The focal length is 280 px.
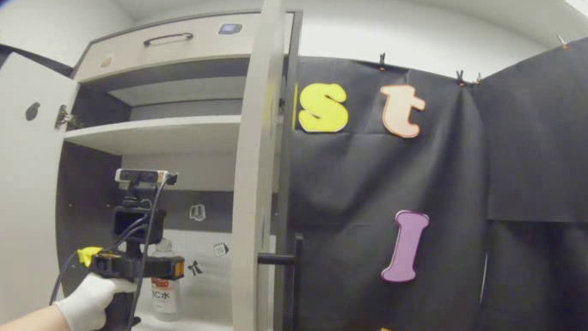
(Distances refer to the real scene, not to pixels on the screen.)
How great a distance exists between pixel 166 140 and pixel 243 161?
1.442 feet

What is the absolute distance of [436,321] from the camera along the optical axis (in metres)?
0.82

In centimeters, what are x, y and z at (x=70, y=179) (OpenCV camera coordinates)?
(-50.6, -0.6, 47.3)

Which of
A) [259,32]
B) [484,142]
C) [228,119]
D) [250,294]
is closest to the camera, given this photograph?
[250,294]

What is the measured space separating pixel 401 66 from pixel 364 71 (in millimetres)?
179

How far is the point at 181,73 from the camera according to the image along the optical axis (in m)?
0.54

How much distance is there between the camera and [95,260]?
0.961ft

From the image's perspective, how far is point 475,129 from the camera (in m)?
0.95

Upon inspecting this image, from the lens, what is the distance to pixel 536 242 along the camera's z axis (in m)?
0.61

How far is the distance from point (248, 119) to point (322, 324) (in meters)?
0.98

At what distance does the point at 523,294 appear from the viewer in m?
0.61

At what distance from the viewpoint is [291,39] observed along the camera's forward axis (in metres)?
0.48

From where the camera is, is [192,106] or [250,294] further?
[192,106]

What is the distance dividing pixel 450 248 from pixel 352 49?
1025 mm

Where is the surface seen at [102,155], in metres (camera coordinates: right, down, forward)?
(-0.509, -0.067, 0.614)

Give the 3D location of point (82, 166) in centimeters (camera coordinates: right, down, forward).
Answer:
(-50.6, -3.7, 52.1)

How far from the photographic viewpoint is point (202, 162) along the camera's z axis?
28.51 inches

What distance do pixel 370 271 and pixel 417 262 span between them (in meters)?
0.18

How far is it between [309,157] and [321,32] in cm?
71.9

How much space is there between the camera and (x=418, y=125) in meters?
1.00

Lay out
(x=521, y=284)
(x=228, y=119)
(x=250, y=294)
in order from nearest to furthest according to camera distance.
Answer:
1. (x=250, y=294)
2. (x=228, y=119)
3. (x=521, y=284)

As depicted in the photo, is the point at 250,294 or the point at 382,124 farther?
the point at 382,124

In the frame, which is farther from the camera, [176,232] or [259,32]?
[176,232]
